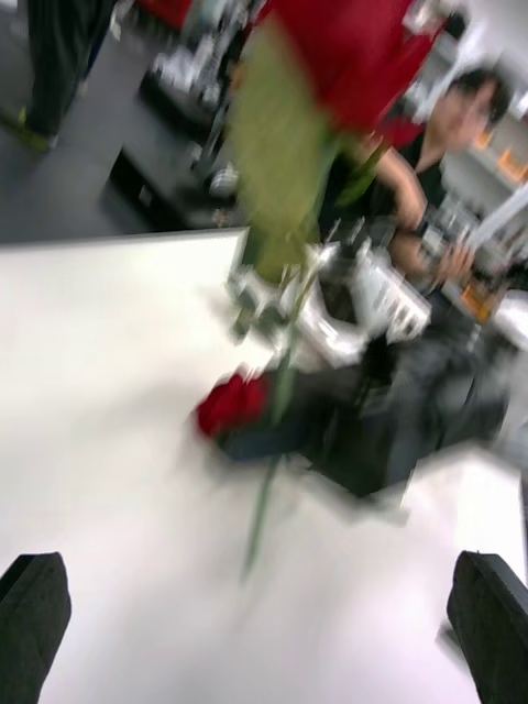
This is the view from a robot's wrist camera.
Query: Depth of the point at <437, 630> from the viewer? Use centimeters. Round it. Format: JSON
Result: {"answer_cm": 45}
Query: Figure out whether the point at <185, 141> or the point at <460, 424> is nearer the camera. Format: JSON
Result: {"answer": "point at <460, 424>"}
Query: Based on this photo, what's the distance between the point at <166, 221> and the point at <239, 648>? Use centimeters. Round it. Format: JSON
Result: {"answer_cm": 201}
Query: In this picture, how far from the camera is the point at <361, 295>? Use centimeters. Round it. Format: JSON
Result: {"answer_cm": 24}
